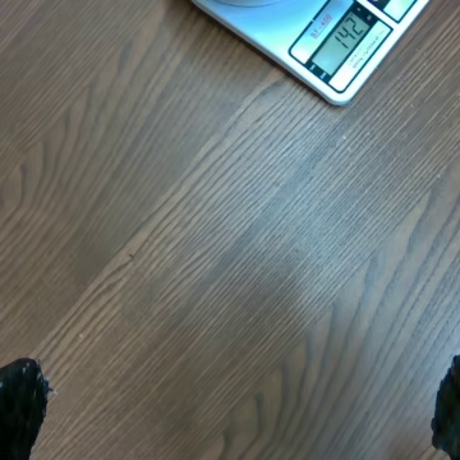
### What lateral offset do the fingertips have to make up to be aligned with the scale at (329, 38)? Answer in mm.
Right: 68 mm.

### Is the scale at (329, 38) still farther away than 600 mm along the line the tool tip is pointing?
No.

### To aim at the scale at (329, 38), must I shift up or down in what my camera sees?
Up.

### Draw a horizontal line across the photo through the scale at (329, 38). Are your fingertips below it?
Yes.

